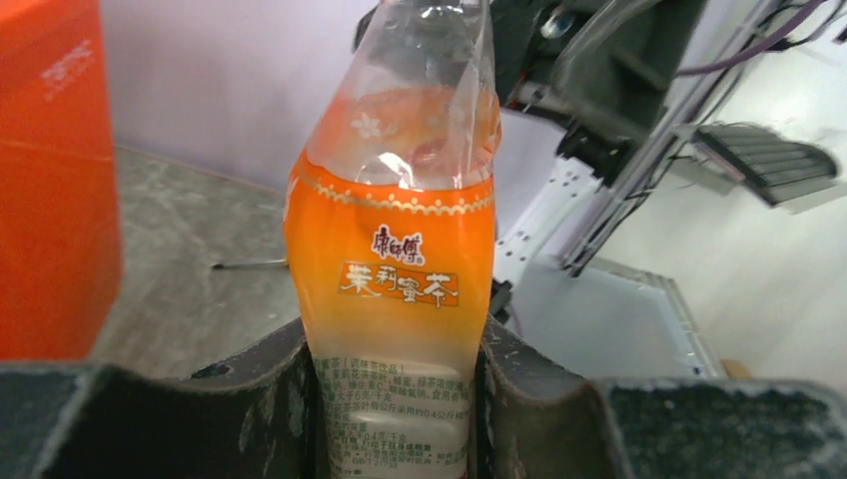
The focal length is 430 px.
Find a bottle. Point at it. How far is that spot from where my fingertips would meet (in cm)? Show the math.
Where the fingertips would meet: pixel (404, 293), depth ≈ 14.9 cm
Bottle: pixel (390, 220), depth ≈ 8.6 cm
Forward = object depth − fingertip depth = 8.6 − 14.9 = -6.3 cm
Right of the fingertips ≈ 0.0 cm
Down from the fingertips ≈ -2.2 cm
Straight-line distance = √(forward² + right² + down²) = √((-6.3)² + 0.0² + (-2.2)²) = 6.7 cm
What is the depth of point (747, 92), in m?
0.777
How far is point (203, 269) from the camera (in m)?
0.608
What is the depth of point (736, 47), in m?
0.593
